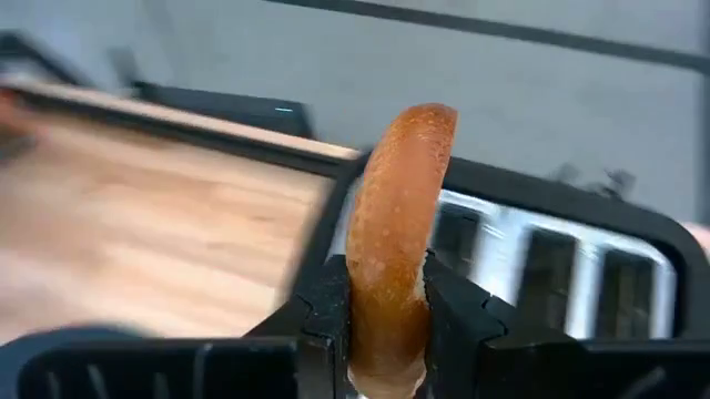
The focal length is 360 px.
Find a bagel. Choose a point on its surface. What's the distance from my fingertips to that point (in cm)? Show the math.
Where the fingertips would meet: pixel (386, 263), depth ≈ 10.9 cm
Bagel: pixel (391, 223), depth ≈ 9.1 cm
Ahead = object depth - fingertip depth = 9.1 - 10.9 = -1.8 cm
Right of the fingertips ≈ -0.1 cm
Down from the fingertips ≈ -1.3 cm
Total distance = sqrt(ahead^2 + right^2 + down^2) = sqrt((-1.8)^2 + (-0.1)^2 + (-1.3)^2) = 2.2 cm
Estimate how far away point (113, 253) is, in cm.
41.3
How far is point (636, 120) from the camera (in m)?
1.33
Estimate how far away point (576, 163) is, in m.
1.29
